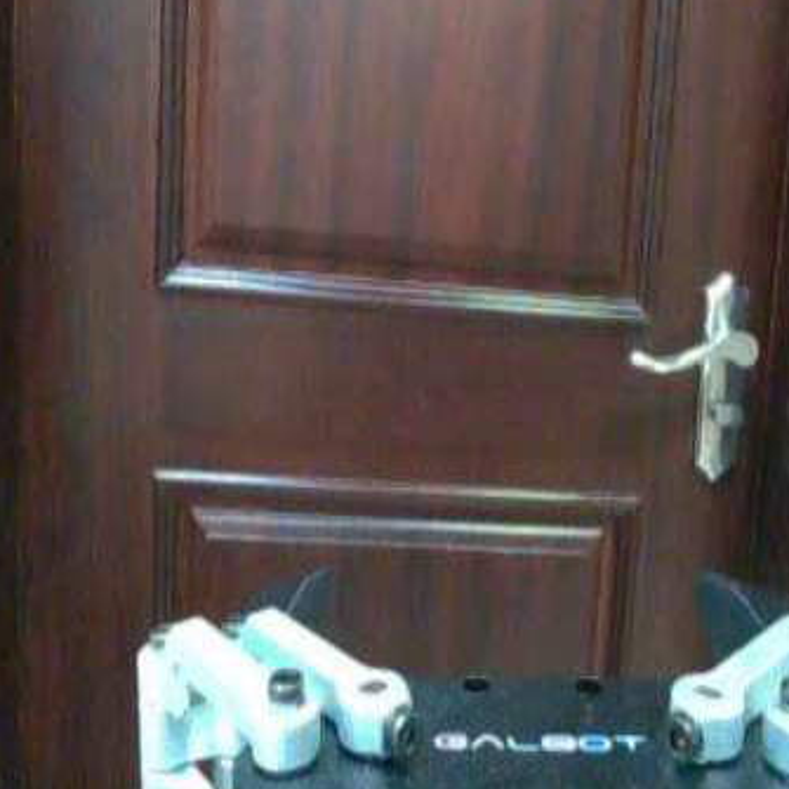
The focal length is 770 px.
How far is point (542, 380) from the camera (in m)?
0.700
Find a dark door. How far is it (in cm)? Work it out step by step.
Location: (420, 236)
Endpoints: (20, 326), (764, 326)
Size in pixels = 764 − 20 = 744 px
Real size ≈ 66.1 cm
Distance = focal length × real size / size in pixels = 770 × 66.1 / 744 = 68.4 cm
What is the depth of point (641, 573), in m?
0.727
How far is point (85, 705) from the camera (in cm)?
69.0
